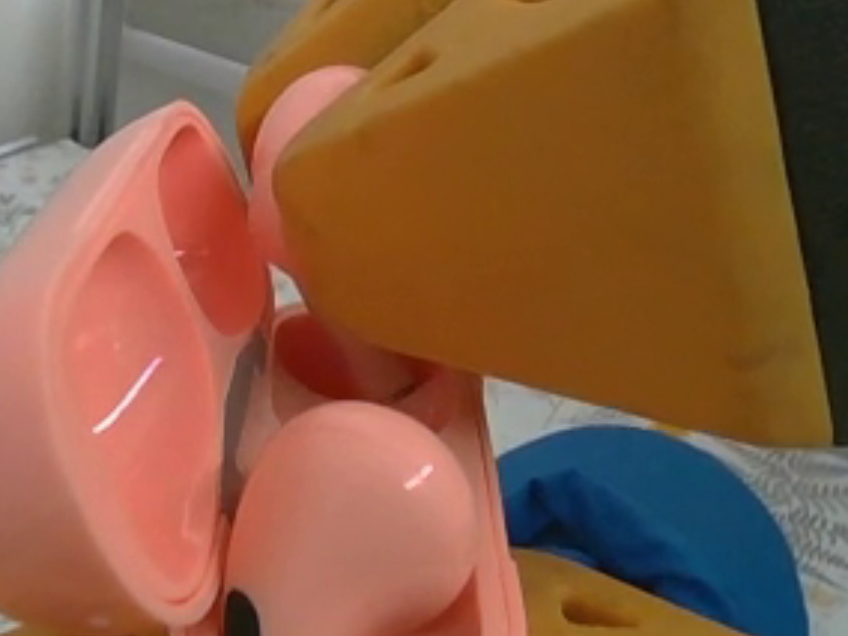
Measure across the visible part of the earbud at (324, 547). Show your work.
True size: about 1.4 cm
Endpoints: (230, 532), (469, 572)
Apparent size = sqrt((469 - 230)^2 + (572 - 532)^2) = 242 px
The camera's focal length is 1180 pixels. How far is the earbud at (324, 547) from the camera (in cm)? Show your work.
Depth = focal length * true size / apparent size = 1180 * 1.4 / 242 = 6.8 cm
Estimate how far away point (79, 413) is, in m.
0.064
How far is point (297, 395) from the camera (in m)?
0.096
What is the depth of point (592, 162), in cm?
7.6
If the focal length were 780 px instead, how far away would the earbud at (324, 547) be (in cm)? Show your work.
Depth = focal length * true size / apparent size = 780 * 1.4 / 242 = 4.5 cm
